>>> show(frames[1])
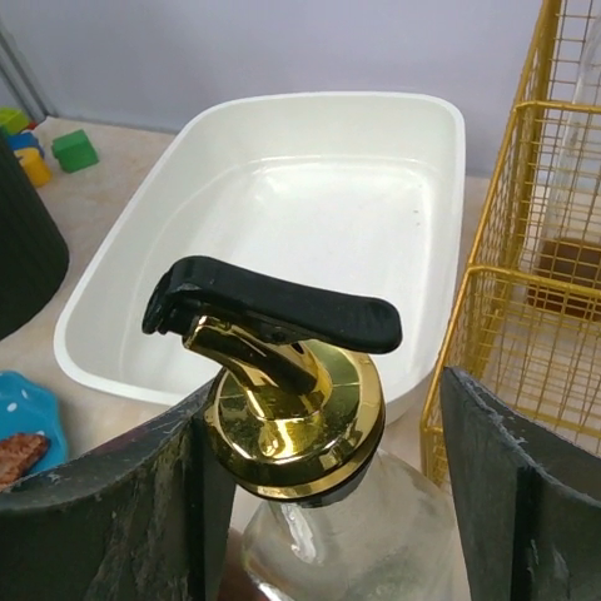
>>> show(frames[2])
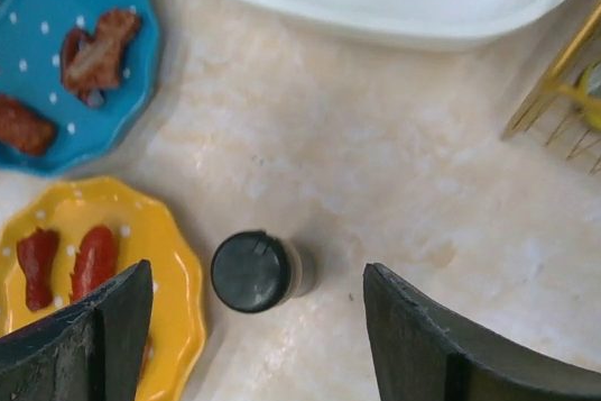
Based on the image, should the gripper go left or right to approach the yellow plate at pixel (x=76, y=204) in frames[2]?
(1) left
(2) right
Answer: 1
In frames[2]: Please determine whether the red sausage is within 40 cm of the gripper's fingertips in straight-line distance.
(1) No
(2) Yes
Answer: 2
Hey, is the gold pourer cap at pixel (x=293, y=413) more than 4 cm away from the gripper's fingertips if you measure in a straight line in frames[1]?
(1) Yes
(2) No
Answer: 1
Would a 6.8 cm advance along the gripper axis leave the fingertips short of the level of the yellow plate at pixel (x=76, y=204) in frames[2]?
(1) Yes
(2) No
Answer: 1
